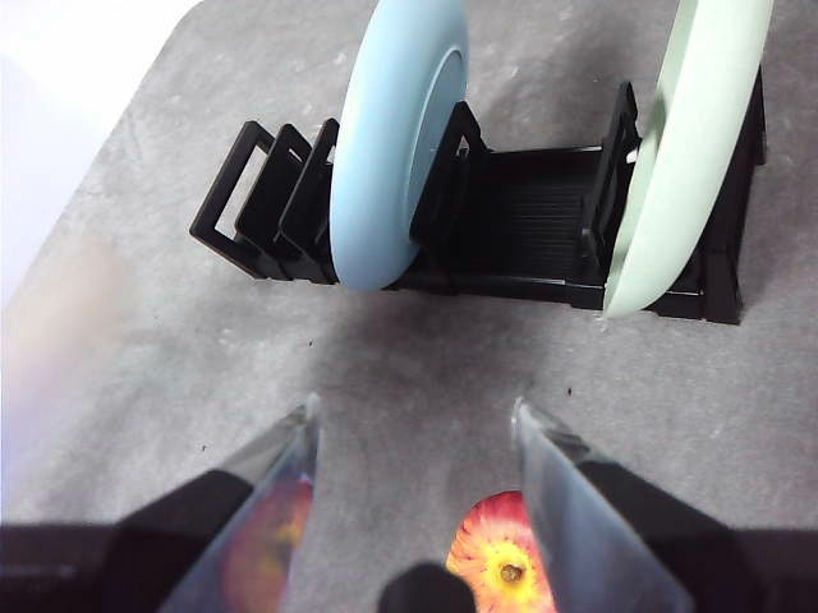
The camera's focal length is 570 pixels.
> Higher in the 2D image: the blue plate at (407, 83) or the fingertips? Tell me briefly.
The blue plate at (407, 83) is higher in the 2D image.
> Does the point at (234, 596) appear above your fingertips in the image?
No.
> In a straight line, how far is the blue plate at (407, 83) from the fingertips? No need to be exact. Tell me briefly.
The straight-line distance between the gripper tips and the blue plate at (407, 83) is 0.20 m.
